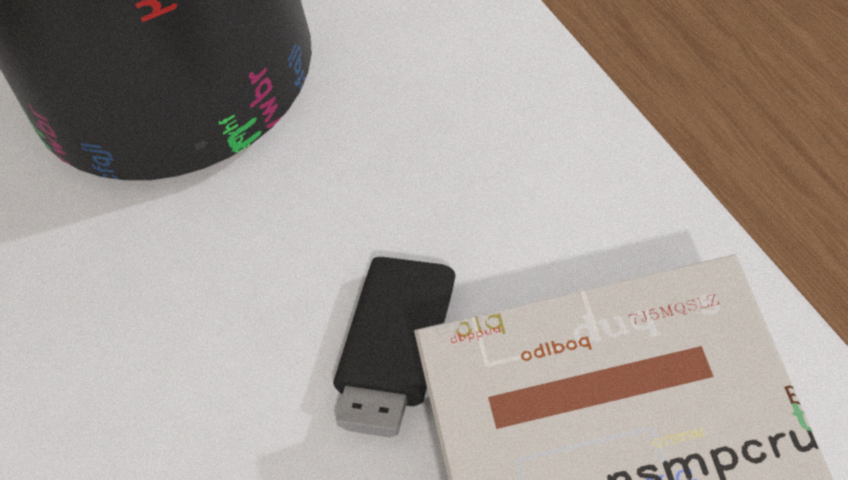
The point at (x=607, y=24) and the plug @ (x=389, y=343): which of them is farther from the lens?
[A] the point at (x=607, y=24)
[B] the plug @ (x=389, y=343)
A
Say which is nearer to the lens: the point at (x=630, y=147) or the point at (x=822, y=410).
[A] the point at (x=630, y=147)
[B] the point at (x=822, y=410)
B
How far does the point at (x=221, y=130) lie from the point of view of this shot?
[A] 14.3 centimetres
[B] 48.4 centimetres
[C] 21.4 centimetres
[D] 32.2 centimetres
D
Is the point at (x=792, y=356) more distant from the camera than 20 centimetres?
[A] Yes
[B] No
A
How far into the scene is the point at (x=765, y=306), counting from the camera?
[A] 29.1 centimetres
[B] 52.0 centimetres
A
From the camera, how far is the point at (x=52, y=90)?
[A] 19.8 centimetres
[B] 47.1 centimetres
[C] 30.6 centimetres
C
